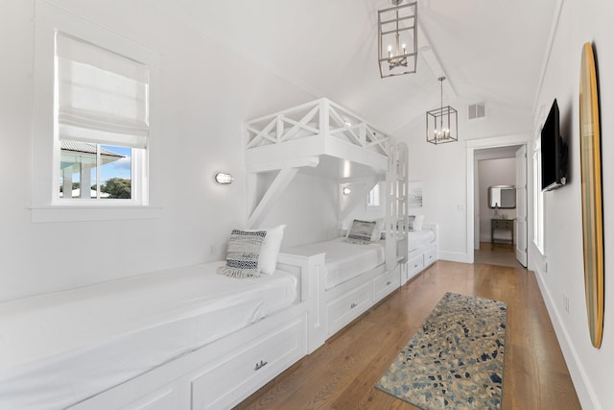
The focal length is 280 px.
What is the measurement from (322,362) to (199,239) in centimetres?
162

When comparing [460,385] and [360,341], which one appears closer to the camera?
[460,385]

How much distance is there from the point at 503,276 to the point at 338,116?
440 centimetres

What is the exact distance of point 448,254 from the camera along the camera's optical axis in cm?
626

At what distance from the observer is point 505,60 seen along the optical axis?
150 inches

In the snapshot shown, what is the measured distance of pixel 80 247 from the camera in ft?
6.76

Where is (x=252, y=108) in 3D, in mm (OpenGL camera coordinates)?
(-645, 1153, -3332)

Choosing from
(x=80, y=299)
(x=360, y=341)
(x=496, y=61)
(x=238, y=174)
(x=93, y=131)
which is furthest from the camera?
(x=496, y=61)

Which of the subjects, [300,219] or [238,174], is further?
[300,219]

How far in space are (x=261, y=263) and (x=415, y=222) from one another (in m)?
4.40

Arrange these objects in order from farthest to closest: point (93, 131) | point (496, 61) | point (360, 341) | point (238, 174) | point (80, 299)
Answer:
point (496, 61)
point (238, 174)
point (360, 341)
point (93, 131)
point (80, 299)

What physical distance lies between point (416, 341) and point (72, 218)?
3.02m

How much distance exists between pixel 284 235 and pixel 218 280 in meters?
1.70

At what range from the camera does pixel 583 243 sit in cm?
165

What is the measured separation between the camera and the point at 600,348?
4.69 feet

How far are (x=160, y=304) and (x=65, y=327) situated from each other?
0.44m

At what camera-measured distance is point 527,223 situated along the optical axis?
5402mm

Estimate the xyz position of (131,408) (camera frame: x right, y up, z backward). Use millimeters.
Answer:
(-839, -974, -1342)

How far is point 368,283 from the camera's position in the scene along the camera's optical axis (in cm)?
346

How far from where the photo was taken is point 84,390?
1210 millimetres

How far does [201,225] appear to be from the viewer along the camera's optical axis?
283 cm

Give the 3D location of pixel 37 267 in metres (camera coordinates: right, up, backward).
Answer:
(-1.81, -0.42, -1.88)

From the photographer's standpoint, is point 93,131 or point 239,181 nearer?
point 93,131
